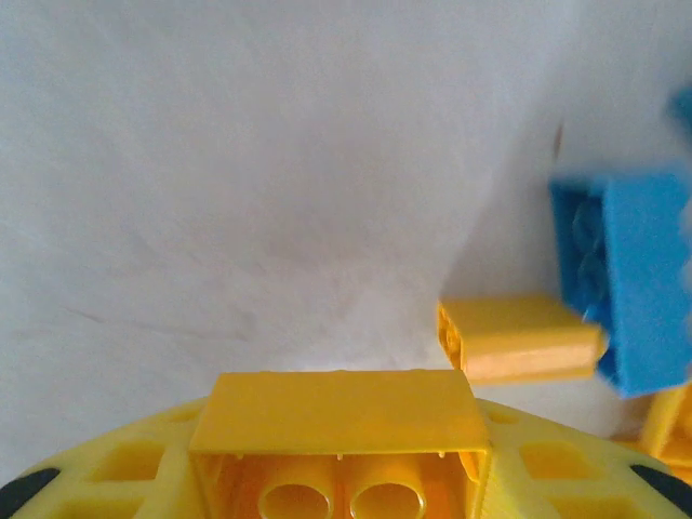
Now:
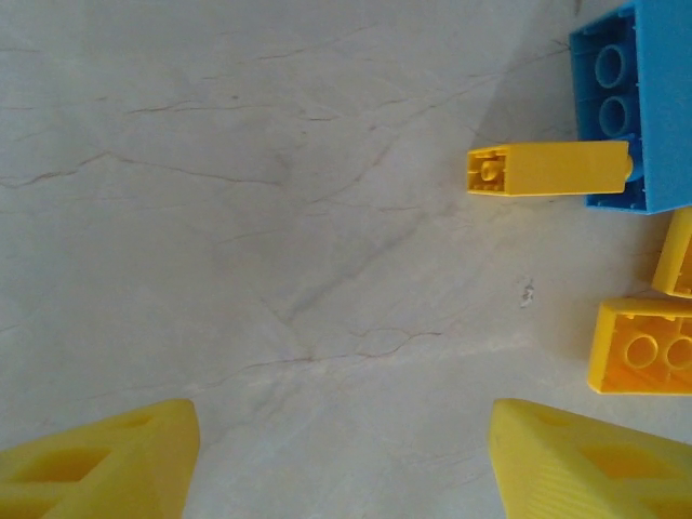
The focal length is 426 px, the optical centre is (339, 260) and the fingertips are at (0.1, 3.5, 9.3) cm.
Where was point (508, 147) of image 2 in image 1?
[462, 336]
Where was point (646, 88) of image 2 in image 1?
[617, 271]
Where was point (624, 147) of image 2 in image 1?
[594, 333]
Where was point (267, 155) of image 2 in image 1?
[234, 313]
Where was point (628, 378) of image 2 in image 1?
out of view
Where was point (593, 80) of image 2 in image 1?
[570, 240]
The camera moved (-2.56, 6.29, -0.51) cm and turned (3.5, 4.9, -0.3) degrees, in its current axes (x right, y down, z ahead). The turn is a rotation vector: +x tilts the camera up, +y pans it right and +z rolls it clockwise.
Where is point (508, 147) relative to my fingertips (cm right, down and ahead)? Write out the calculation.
Same point in image 1: (462, 336)
Lens distortion: small
With the camera's turn undone = (462, 336) rotated by (-3.5, -4.9, 0.3) degrees = (424, 362)
Disparity in y = 362 - 147 = 215 px
Pixels from centre = 362 - 260 = 102 px
Depth = (focal length * move down - pixels from centre * move ahead) / disparity = (426 * 6.29 - 102 * (-0.51)) / 215 = (2679.54 - (-52.02)) / 215 = 2731.56 / 215 = 12.7 cm
Right of the camera = (x - centre x) * depth / focal length = (508 - 339) * 12.7 / 426 = 5.0 cm
Down from the camera = (y - centre y) * depth / focal length = (147 - 260) * 12.7 / 426 = -3.4 cm
From the fingertips = (right, down, depth) - fingertips = (5.0, -3.4, 12.7) - (0.1, 3.5, 9.3) = (4.9, -6.9, 3.4) cm
Would closing now pinch that exact spot? no
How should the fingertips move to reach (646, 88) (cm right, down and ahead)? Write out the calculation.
Same point in image 1: (617, 271)
Lens distortion: small
With the camera's turn undone = (617, 271) rotated by (-3.5, -4.9, 0.3) degrees = (568, 297)
Disparity in y = 297 - 88 = 209 px
Pixels from centre = 297 - 260 = 37 px
Depth = (focal length * move down - pixels from centre * move ahead) / disparity = (426 * 6.29 - 37 * (-0.51)) / 209 = (2679.54 - (-18.87)) / 209 = 2698.41 / 209 = 12.9 cm
Right of the camera = (x - centre x) * depth / focal length = (646 - 339) * 12.9 / 426 = 9.3 cm
Down from the camera = (y - centre y) * depth / focal length = (88 - 260) * 12.9 / 426 = -5.2 cm
From the fingertips = (right, down, depth) - fingertips = (9.3, -5.2, 12.9) - (0.1, 3.5, 9.3) = (9.2, -8.7, 3.6) cm
Would closing now pinch that exact spot? no
